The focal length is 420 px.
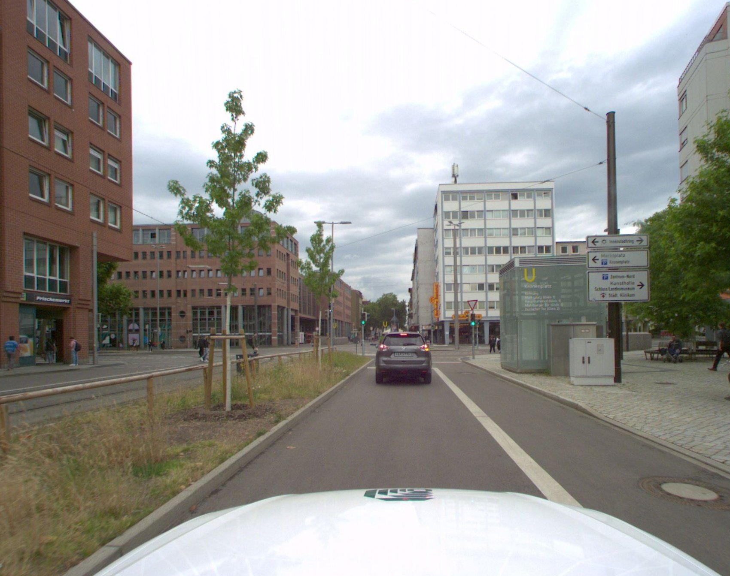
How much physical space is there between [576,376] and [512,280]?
5.41 meters

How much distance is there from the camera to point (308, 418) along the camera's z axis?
7.70 metres

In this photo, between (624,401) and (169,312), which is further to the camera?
(169,312)

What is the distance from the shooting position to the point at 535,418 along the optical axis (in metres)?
7.29

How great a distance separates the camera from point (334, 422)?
7.32m

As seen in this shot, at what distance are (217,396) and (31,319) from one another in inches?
866

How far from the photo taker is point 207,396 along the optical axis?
901 cm

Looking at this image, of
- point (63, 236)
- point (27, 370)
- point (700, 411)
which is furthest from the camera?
point (63, 236)

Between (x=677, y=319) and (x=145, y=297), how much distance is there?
237 ft

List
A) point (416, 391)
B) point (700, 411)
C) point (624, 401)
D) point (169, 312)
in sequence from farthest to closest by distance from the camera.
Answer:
point (169, 312) > point (416, 391) > point (624, 401) > point (700, 411)

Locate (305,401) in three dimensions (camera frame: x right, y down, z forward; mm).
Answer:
(-1290, 2503, 9132)

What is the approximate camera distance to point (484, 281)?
64.0 m

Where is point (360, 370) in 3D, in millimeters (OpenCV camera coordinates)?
(-153, 3558, 17755)

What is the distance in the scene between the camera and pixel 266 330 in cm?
7117

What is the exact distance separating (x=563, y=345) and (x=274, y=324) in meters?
58.5

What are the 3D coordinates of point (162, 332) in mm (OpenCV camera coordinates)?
(-32812, 7447, 70096)

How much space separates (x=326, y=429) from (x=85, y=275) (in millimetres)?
27572

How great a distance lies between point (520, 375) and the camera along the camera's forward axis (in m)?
14.5

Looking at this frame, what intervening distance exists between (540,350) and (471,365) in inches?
285

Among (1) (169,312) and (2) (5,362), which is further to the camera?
(1) (169,312)

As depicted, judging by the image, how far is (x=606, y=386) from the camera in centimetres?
1111

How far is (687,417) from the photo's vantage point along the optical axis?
22.2 ft
